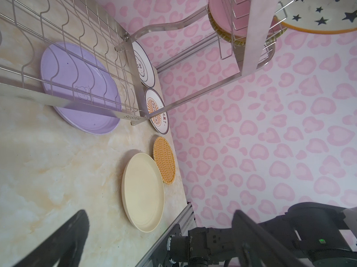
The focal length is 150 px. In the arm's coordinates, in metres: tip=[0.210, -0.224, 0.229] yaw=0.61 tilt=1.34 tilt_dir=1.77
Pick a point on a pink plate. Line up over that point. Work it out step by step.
Pink plate: pixel (225, 18)
Where the gripper would land: (1, 237)
Error right in the picture ≈ 0.079 m
Error up in the picture ≈ 0.342 m
Picture right, in the arm's axes = (cos(yaw), sin(yaw)) = (cos(0.61), sin(0.61)) = (0.820, 0.573)
Picture up, in the arm's axes = (-sin(yaw), cos(yaw)) = (-0.573, 0.820)
Move = error right × picture right + error up × picture up = 0.079 × (0.820, 0.573) + 0.342 × (-0.573, 0.820) = (-0.131, 0.326) m
Goal = tip + move = (0.210, -0.224) + (-0.131, 0.326) = (0.079, 0.102) m
Distance to move = √((-0.131)² + 0.326²) = 0.351 m
Already lined up (within 0.02 m)? 0.351 ≥ 0.02, so no
